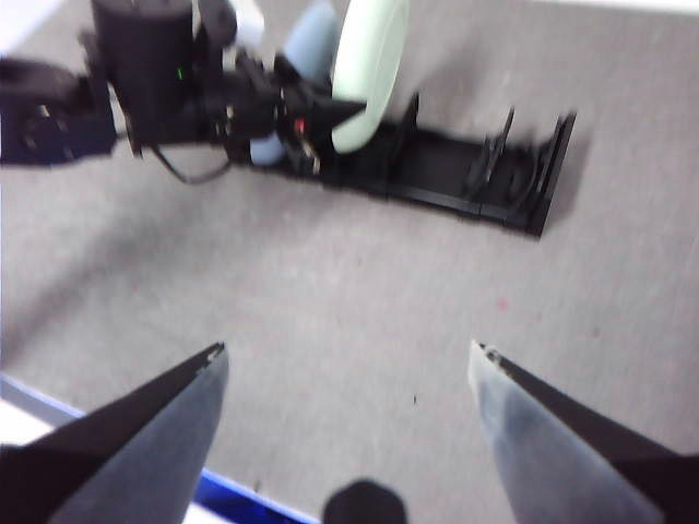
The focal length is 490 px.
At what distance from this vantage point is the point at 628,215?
1.747ft

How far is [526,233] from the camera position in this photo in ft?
1.741

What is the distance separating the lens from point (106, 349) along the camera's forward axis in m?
0.532

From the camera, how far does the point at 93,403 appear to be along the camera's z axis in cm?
50.3

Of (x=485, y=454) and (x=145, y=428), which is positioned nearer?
(x=145, y=428)

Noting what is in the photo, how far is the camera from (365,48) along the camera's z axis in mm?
460

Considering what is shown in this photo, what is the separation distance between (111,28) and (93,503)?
1.217 ft

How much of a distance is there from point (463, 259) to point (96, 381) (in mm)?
407

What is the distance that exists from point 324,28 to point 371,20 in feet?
0.273

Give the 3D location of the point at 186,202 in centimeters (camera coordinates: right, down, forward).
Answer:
(-21.7, -7.3, 62.3)

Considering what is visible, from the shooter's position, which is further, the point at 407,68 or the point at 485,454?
the point at 407,68

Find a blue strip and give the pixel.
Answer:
(235, 497)

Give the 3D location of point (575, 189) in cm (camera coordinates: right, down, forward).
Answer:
(24.5, -8.0, 55.8)

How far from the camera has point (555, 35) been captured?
2.263 feet

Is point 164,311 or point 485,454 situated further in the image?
point 164,311

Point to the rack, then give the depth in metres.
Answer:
(464, 176), 0.581 metres

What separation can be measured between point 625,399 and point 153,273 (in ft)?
1.658

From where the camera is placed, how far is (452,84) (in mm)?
669

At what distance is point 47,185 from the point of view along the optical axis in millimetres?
671
